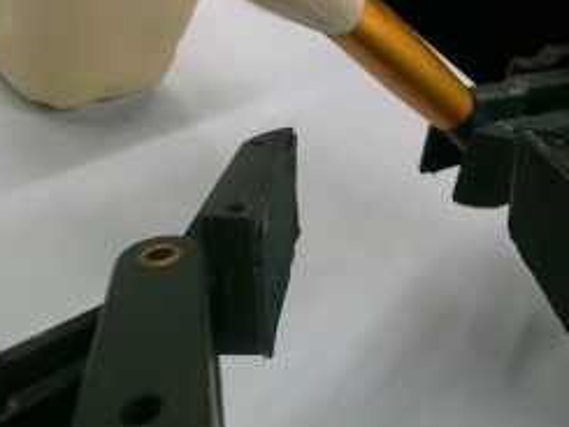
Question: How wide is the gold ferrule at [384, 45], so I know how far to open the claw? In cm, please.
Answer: 1.6 centimeters

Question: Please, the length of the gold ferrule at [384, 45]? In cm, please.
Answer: 4.1 centimeters

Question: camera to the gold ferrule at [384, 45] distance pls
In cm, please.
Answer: 13.3 centimeters

